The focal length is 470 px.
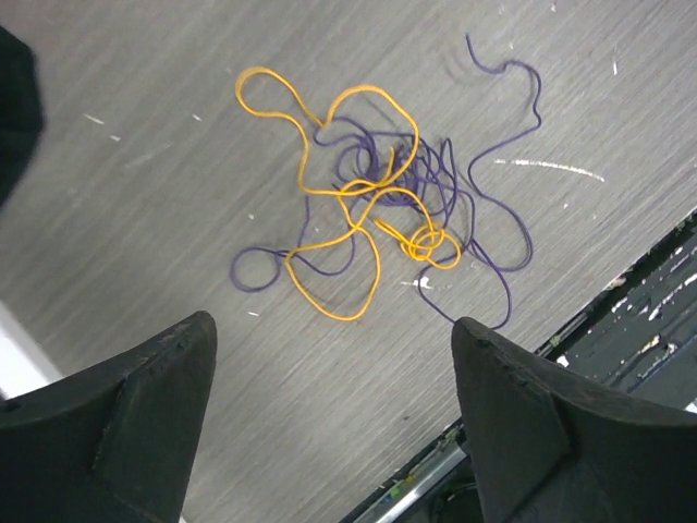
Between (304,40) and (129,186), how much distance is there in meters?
0.15

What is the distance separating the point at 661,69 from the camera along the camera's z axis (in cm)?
31.5

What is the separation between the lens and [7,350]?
1.027ft

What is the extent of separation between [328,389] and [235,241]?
0.424ft

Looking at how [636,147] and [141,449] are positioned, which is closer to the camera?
[141,449]

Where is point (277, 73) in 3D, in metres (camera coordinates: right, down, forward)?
(-0.046, -0.121, 0.303)

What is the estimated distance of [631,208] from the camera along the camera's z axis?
0.33 meters

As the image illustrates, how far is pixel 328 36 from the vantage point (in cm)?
30.0

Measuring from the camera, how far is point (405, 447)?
365 millimetres

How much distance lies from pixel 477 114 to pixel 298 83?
0.12 m

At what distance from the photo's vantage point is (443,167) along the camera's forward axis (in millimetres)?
320

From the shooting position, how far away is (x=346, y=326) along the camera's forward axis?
342 millimetres

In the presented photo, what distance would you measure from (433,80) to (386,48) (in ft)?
0.12

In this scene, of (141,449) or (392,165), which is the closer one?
(141,449)

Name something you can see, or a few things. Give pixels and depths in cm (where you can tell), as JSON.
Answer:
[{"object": "cables", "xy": [358, 208]}, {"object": "table", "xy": [150, 185], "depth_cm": 31.4}]

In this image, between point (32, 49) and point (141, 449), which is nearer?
point (141, 449)

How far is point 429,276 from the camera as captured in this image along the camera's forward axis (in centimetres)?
33.7

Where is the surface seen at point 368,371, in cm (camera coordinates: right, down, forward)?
(1.5, 8.1, 35.0)
